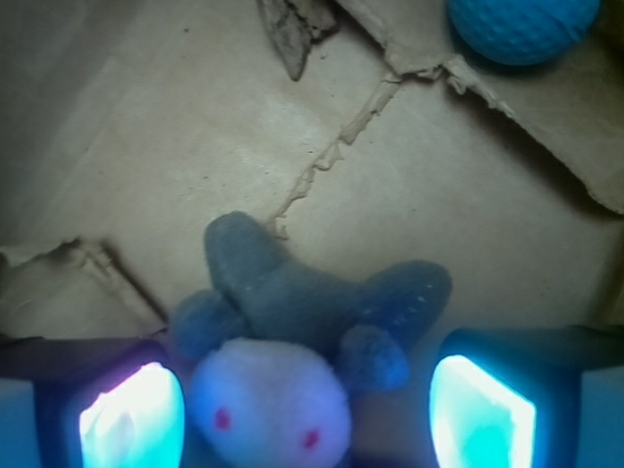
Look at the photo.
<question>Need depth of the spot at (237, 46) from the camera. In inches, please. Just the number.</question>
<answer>4.2</answer>
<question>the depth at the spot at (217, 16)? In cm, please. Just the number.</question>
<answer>10.5</answer>
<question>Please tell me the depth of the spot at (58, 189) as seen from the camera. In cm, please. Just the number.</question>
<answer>10.1</answer>
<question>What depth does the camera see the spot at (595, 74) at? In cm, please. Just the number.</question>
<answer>10.4</answer>
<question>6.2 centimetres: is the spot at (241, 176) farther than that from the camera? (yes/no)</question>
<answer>Yes</answer>
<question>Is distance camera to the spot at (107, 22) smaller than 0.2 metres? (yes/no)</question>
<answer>Yes</answer>
